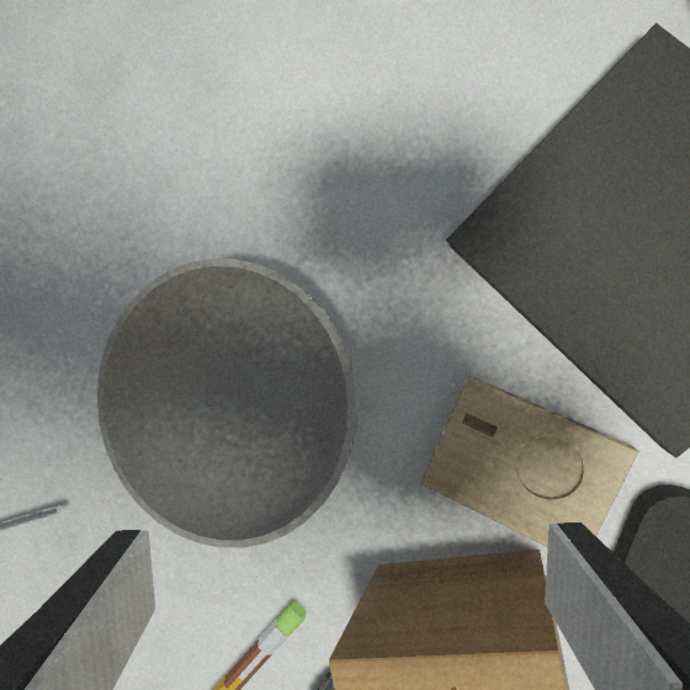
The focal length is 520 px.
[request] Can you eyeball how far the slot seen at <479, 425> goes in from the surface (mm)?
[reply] 7 millimetres.
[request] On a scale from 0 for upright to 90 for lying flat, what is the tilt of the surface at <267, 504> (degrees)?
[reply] 29°.
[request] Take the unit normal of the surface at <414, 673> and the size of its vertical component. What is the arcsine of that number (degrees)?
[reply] 90°.
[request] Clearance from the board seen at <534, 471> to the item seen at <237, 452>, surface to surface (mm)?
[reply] 35 millimetres.
